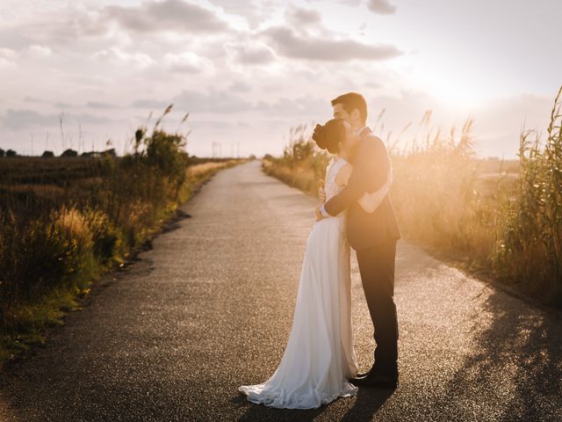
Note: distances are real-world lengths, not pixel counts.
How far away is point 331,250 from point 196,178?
1474 inches

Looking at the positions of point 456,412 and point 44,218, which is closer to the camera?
point 456,412

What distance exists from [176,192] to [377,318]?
737 inches

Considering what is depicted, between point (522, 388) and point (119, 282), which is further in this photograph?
point (119, 282)

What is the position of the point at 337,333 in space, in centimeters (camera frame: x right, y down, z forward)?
(43, 93, 430)

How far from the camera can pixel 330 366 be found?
4176 mm

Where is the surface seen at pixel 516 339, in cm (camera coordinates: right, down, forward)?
(226, 123, 542)

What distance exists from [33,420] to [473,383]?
3.22 meters

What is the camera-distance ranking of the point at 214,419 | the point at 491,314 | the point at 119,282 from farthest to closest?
the point at 119,282 > the point at 491,314 > the point at 214,419

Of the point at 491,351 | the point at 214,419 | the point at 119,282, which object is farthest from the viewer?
the point at 119,282

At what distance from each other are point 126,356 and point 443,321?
10.9 feet

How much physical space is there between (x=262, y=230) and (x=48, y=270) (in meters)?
7.40

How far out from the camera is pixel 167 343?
215 inches

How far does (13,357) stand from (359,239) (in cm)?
335

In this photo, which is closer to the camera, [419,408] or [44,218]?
[419,408]

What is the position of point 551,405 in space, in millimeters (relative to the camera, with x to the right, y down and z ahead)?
(1902, 1366, 3969)

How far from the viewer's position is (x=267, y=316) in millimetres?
6406

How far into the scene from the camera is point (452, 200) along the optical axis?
474 inches

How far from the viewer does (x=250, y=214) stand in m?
17.9

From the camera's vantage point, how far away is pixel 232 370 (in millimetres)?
4703

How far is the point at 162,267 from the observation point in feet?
31.3

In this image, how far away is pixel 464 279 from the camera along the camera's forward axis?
324 inches

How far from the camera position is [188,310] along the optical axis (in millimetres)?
6699
